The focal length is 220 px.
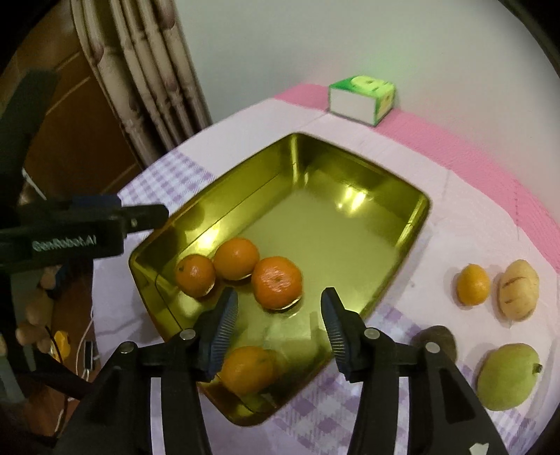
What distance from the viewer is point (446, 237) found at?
0.187m

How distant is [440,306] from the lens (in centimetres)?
15.1

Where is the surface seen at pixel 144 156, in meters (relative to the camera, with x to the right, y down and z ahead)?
(-0.655, -0.400, 0.849)

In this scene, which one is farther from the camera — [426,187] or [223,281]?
[426,187]

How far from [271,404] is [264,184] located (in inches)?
9.04

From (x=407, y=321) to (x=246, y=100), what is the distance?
84.1 centimetres

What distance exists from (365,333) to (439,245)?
6.99 inches

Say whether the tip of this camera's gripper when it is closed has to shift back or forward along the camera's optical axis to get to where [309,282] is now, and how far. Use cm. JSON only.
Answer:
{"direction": "forward", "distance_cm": 5.5}

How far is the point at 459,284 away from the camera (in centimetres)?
14.7

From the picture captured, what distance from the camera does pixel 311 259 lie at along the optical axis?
0.196 metres

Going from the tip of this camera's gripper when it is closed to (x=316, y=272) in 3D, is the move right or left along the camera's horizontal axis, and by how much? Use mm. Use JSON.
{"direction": "right", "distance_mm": 33}

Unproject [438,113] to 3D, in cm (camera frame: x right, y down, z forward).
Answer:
(32.1, -25.0, 28.8)

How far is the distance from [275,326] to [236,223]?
0.377 feet

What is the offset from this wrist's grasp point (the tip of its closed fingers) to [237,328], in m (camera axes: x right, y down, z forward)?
(-0.036, 0.040, 0.040)

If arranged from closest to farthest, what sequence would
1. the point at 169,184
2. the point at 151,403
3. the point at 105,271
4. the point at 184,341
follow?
the point at 184,341, the point at 151,403, the point at 105,271, the point at 169,184

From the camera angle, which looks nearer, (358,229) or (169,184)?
(358,229)

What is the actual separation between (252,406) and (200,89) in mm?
1177

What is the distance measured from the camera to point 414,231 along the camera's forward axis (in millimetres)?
173

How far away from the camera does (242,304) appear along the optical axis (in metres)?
0.180

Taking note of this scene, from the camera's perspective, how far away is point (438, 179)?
0.234 meters

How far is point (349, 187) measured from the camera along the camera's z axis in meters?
0.237

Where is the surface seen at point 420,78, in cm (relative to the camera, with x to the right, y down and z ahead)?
(27.7, -31.2, 26.2)

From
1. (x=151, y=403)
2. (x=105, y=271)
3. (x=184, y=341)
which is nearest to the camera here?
(x=184, y=341)

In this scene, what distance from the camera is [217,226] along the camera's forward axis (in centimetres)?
22.9

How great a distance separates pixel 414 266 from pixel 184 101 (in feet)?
3.725

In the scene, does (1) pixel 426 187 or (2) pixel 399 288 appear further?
(1) pixel 426 187

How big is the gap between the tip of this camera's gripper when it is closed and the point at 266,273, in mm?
31
